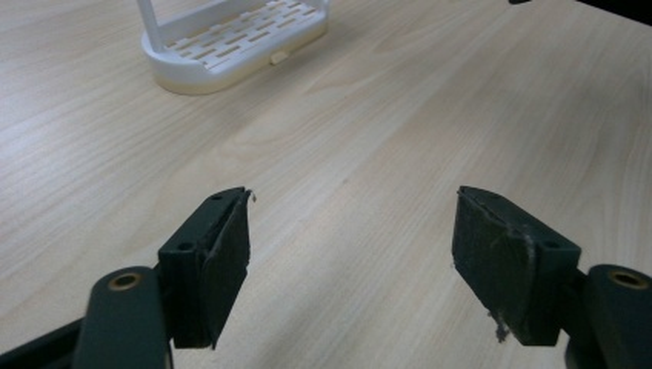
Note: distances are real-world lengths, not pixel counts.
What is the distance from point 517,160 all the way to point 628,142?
0.320 ft

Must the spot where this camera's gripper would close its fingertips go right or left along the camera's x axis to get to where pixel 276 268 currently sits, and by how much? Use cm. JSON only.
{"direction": "left", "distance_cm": 3.4}

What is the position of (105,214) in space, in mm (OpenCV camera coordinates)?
(-114, 15, 172)

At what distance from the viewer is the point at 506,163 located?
220 millimetres

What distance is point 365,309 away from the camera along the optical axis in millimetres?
154

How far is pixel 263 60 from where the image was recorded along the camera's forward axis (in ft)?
0.837

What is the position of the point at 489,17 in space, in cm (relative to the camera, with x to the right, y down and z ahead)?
(17.2, -17.6, 34.8)

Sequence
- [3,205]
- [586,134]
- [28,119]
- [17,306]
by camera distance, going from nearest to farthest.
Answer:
[17,306] < [3,205] < [28,119] < [586,134]

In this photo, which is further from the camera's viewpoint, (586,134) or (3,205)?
(586,134)

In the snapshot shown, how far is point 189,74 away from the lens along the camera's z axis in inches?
8.69

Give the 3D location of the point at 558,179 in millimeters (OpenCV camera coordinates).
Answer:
(151, -4, 215)

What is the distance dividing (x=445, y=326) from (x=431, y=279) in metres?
0.023

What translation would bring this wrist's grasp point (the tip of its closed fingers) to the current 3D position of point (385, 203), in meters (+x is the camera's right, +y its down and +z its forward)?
(0.024, 0.003, 0.078)

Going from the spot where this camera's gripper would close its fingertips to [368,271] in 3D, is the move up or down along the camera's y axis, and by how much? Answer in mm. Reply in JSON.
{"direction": "down", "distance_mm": 36}

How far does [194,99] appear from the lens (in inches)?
9.11

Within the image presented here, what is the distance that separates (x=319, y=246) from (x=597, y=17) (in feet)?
1.384

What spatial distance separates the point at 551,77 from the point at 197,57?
0.292 m

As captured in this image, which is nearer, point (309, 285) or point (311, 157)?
point (309, 285)

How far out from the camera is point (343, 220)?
182 mm

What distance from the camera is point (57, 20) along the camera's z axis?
0.275 m

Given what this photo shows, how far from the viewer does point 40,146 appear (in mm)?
194

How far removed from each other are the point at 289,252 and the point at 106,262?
0.283ft

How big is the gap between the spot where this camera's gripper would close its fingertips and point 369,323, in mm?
67

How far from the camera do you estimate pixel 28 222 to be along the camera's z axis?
6.49 inches

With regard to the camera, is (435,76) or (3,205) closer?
(3,205)

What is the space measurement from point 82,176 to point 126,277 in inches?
6.12

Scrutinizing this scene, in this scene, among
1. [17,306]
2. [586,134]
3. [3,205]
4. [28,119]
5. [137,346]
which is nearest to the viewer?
[137,346]
